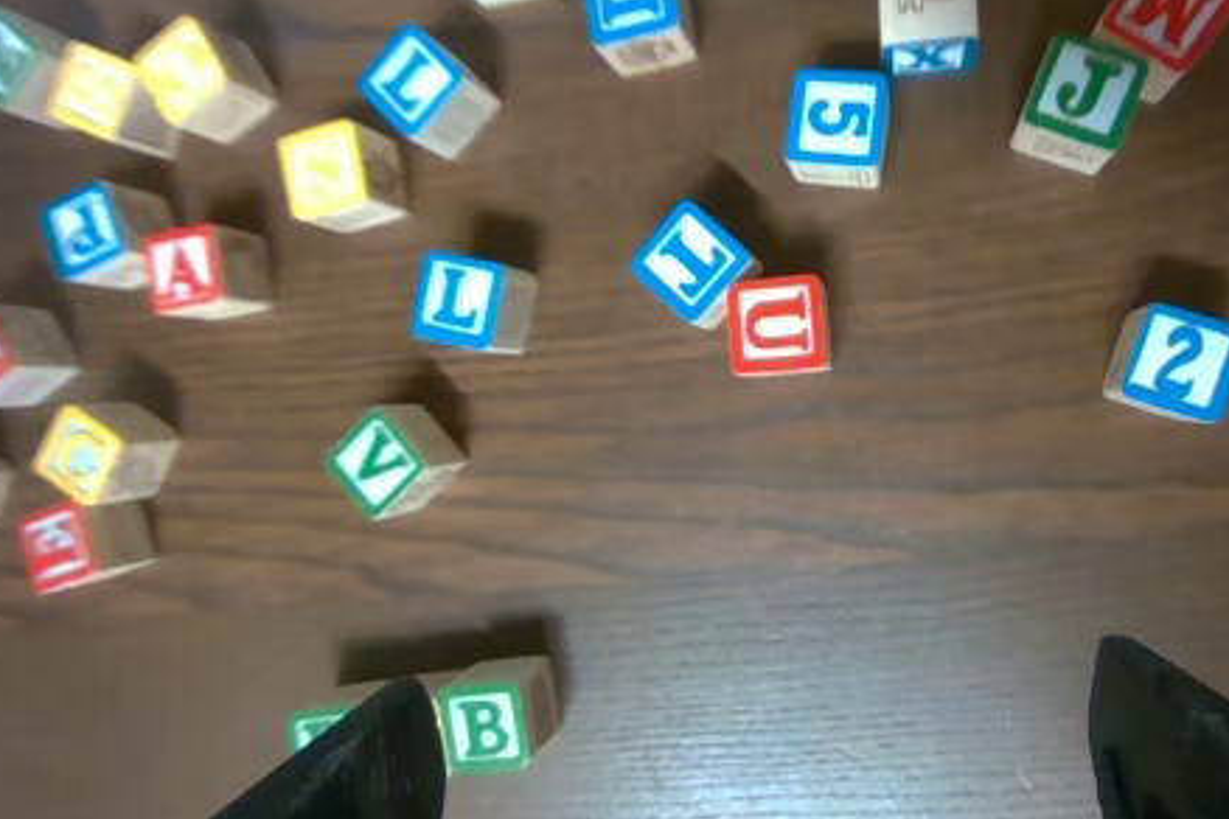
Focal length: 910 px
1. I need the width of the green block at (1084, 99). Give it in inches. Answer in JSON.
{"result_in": 1.2}
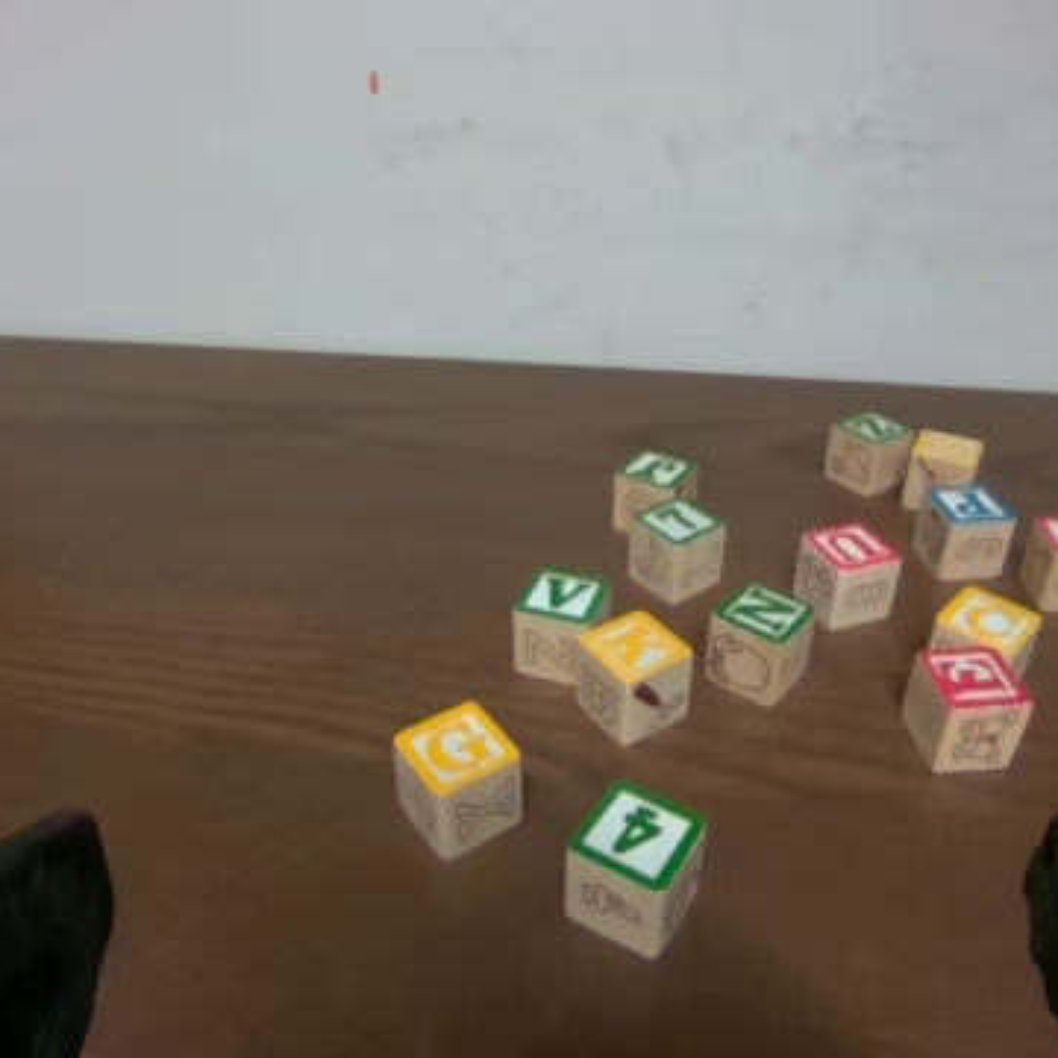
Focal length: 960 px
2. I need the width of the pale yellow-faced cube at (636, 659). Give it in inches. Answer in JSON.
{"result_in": 1.8}
